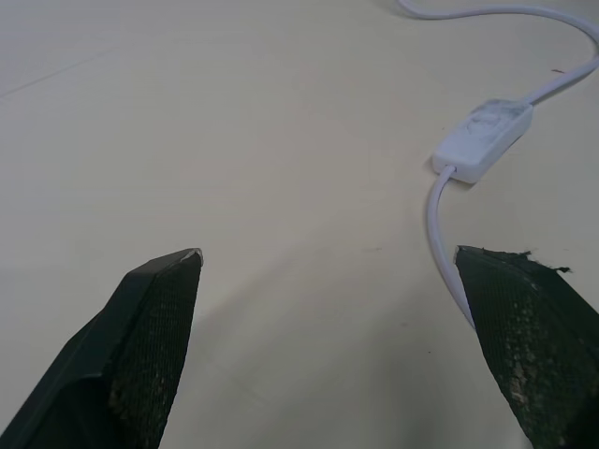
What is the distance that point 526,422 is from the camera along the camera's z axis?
0.233 feet

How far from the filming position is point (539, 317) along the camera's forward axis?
0.220 feet

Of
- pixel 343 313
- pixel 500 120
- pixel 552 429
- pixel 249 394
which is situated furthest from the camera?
pixel 500 120

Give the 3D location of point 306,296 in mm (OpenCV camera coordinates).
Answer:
(3, 29, 154)

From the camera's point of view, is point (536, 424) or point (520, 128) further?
point (520, 128)

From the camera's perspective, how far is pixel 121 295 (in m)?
0.069

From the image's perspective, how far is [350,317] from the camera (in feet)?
0.474

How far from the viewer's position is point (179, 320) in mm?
84

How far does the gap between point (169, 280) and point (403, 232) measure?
0.120 meters

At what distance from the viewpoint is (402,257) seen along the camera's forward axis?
0.162 m

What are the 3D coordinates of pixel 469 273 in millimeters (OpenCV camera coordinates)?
(43, 12, 94)

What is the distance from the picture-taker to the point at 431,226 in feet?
0.559

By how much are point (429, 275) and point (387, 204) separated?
4.3cm

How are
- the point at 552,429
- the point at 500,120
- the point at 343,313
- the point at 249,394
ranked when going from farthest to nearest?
the point at 500,120 → the point at 343,313 → the point at 249,394 → the point at 552,429

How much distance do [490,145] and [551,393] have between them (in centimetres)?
13.9

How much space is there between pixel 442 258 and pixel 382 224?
0.031 metres

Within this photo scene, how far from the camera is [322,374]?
0.127 m

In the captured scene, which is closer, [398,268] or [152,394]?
[152,394]

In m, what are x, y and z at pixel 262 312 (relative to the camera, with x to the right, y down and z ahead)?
(-0.015, 0.035, 0.149)

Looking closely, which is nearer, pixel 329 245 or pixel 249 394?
pixel 249 394

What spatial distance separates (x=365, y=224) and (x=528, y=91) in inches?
5.59

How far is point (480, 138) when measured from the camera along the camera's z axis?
7.03 inches
